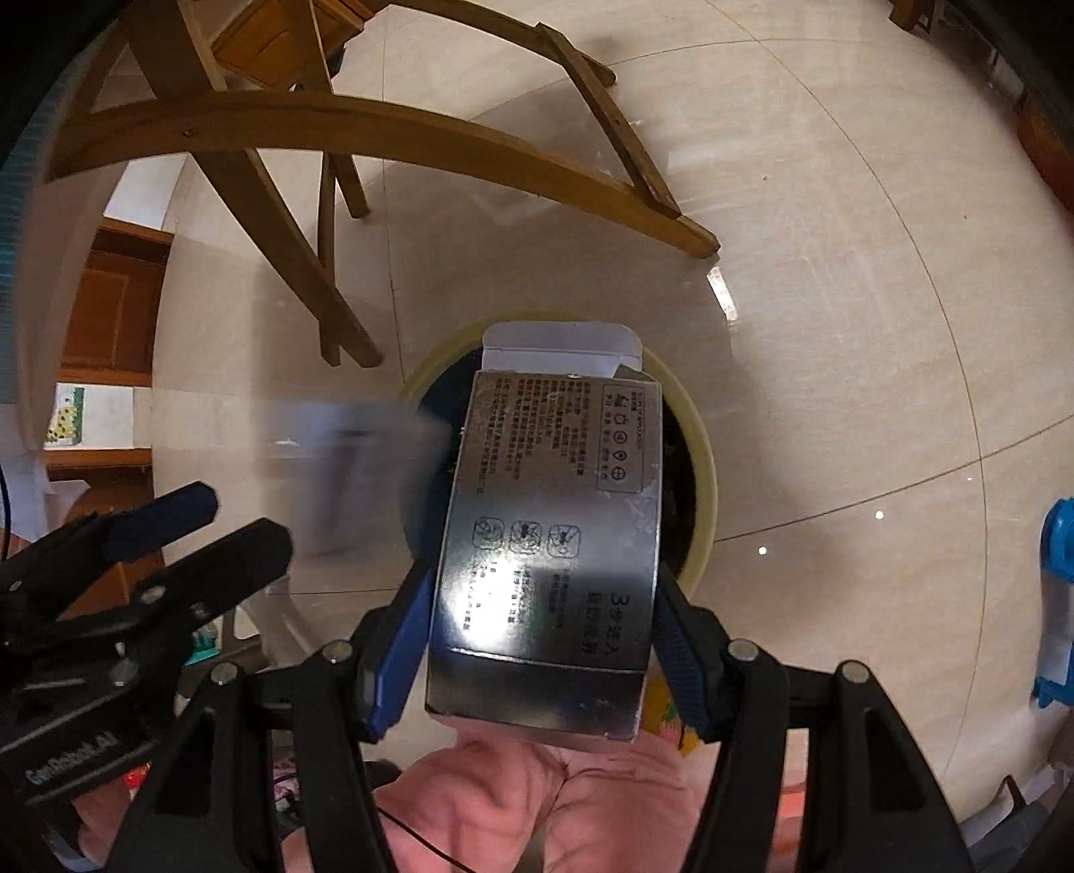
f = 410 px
(1) Does the shiny silver box near <542, 614> fit in 5 inches of space side to side?
(A) Yes
(B) No
Solution: A
(2) What's the z-distance of the shiny silver box near <542, 614> from the camera?
(A) 4.0 inches
(B) 1.9 inches
Solution: A
